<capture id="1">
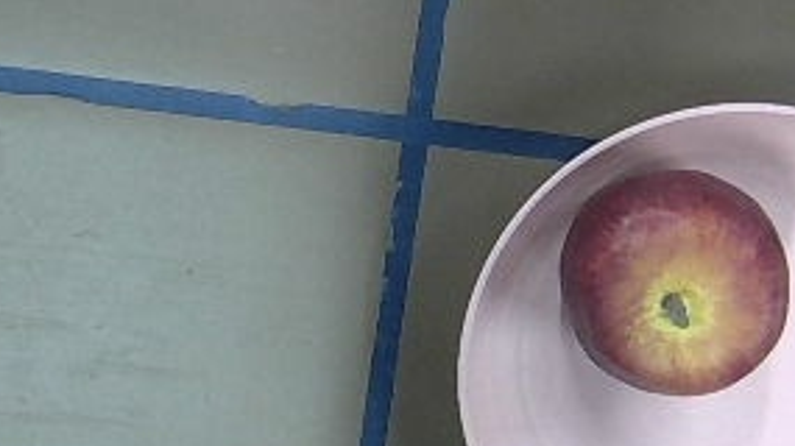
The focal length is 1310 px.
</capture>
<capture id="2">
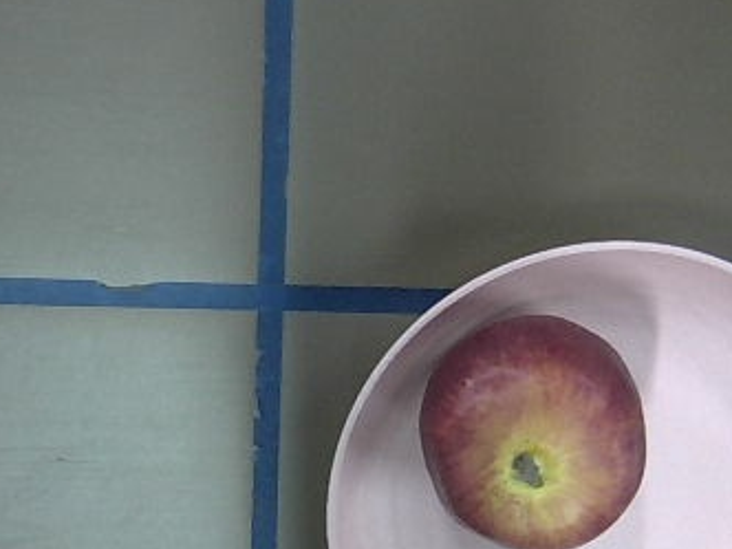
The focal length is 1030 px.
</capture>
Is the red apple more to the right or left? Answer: Right
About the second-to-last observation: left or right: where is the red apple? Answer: Right
